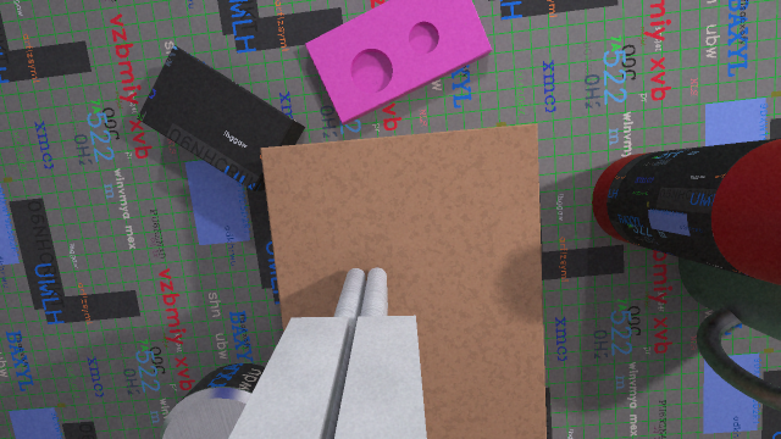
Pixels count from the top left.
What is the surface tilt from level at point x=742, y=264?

Approximately 89 deg.

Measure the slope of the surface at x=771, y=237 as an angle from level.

Approximately 62 deg.

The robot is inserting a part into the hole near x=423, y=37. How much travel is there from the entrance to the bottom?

Approximately 0.4 cm.

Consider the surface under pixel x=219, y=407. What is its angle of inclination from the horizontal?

Approximately 0 deg.

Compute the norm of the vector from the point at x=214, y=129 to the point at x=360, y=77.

Approximately 8.9 cm.

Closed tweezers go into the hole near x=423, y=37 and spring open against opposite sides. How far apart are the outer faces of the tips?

Approximately 1.8 cm.

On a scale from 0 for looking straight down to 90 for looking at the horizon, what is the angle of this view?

Approximately 7 deg.

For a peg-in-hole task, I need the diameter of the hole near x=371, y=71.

Approximately 2.5 cm.

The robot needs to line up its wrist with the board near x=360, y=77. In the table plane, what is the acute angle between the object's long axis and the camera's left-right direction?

Approximately 25 deg.

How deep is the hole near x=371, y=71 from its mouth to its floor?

Approximately 0.5 cm.

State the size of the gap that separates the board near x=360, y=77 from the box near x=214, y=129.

Approximately 2.2 cm.

